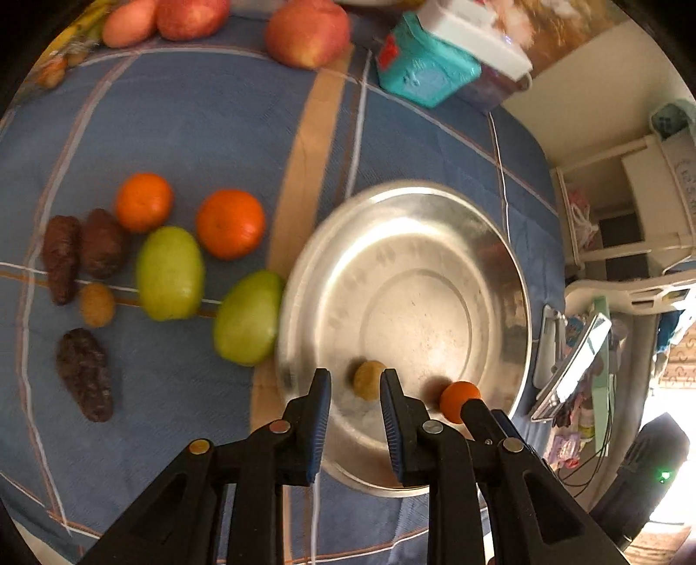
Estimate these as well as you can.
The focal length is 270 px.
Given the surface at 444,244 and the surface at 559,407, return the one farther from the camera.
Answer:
the surface at 559,407
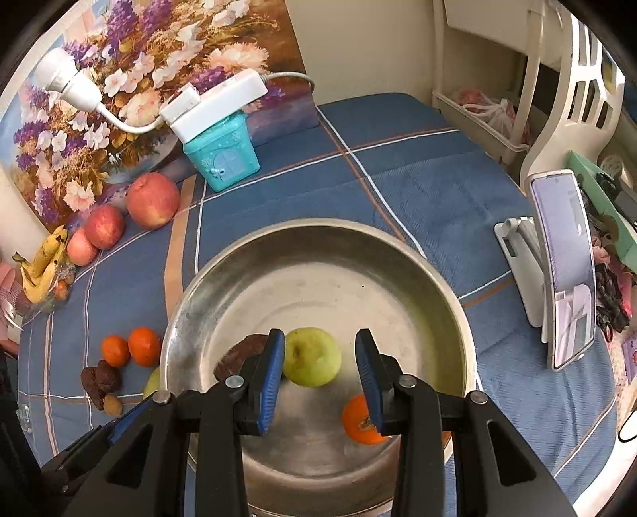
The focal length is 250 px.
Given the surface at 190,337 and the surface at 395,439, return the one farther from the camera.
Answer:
the surface at 190,337
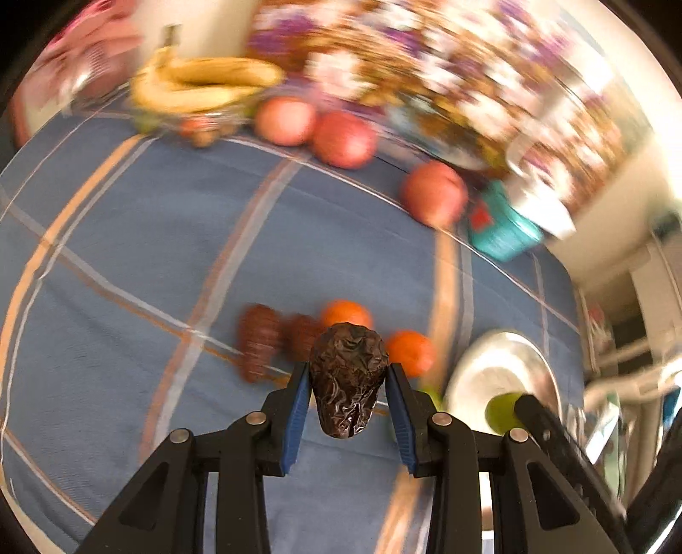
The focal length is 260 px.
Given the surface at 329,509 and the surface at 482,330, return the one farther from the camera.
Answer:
the surface at 482,330
